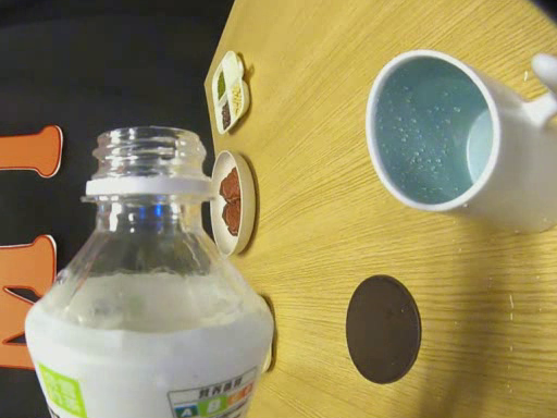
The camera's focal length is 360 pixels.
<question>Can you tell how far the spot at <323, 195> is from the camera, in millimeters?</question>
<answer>Approx. 422 mm</answer>
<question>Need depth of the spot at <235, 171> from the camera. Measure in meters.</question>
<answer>Approx. 0.662 m</answer>
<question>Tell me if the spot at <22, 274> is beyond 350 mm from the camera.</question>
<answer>Yes</answer>
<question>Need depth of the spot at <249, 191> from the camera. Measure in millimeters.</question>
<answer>Approx. 613 mm</answer>
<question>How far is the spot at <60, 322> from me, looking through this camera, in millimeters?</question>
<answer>Approx. 59 mm</answer>
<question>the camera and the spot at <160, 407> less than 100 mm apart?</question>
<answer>Yes</answer>
